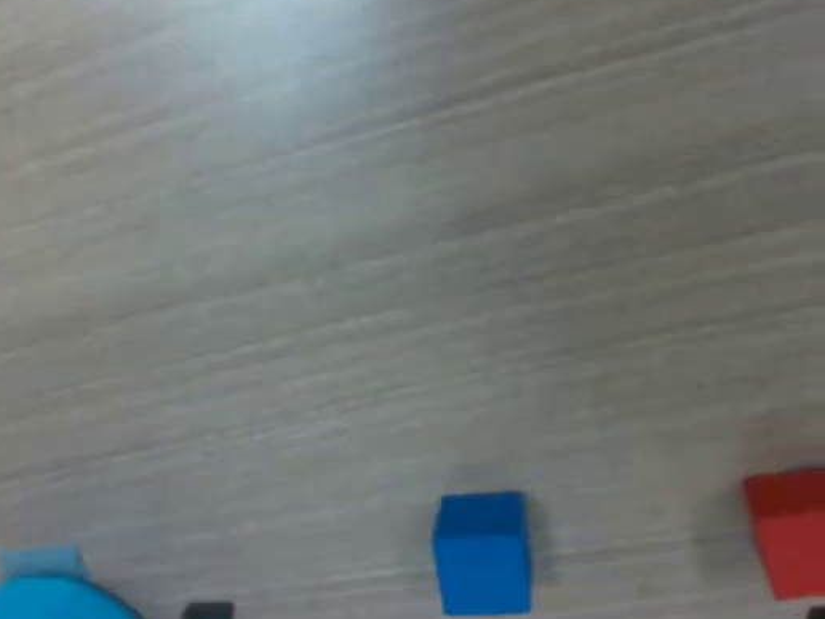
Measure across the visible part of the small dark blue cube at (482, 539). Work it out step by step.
Physical size ~ 3.6 cm
Edges: (482, 493), (482, 615)
Size in the image = 615 - 493 = 122 px
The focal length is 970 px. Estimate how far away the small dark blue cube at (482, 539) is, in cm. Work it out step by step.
Depth = focal length * physical size / size in the image = 970 * 3.6 / 122 = 28.6 cm
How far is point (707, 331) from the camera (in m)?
0.28
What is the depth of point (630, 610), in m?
0.30
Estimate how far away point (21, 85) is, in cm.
30.4
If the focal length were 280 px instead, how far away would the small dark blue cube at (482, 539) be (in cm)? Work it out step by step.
Depth = focal length * physical size / size in the image = 280 * 3.6 / 122 = 8.3 cm
